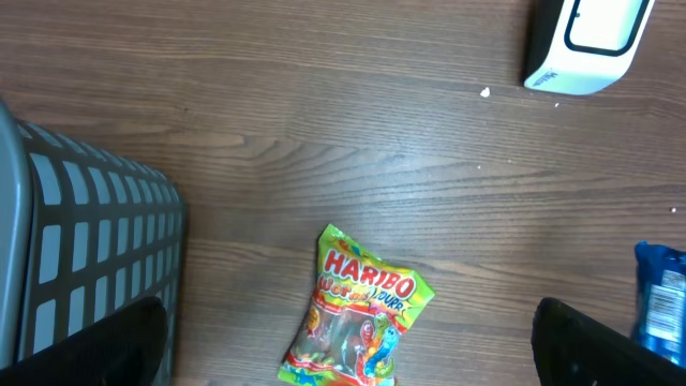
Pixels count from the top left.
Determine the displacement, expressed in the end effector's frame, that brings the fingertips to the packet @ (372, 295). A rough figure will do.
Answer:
3 centimeters to the right, 19 centimeters down and 22 centimeters forward
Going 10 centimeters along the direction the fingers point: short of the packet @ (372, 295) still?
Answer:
Yes
